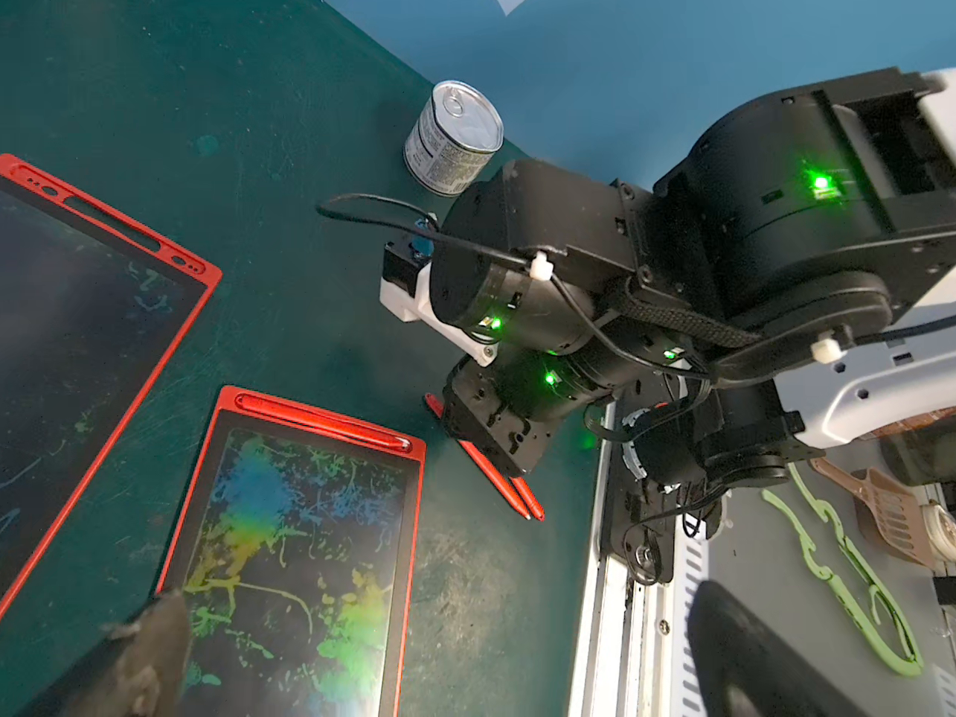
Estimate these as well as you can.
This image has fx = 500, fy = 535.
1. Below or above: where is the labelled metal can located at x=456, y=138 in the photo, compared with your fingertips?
The labelled metal can located at x=456, y=138 appears above the fingertips in the photo.
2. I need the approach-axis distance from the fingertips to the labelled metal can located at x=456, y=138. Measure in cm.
Approximately 37 centimetres.
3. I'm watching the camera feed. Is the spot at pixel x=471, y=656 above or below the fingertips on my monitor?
In the photo, the spot at pixel x=471, y=656 is below the fingertips.
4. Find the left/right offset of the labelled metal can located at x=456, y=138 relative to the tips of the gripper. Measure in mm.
14 millimetres right, roughly.
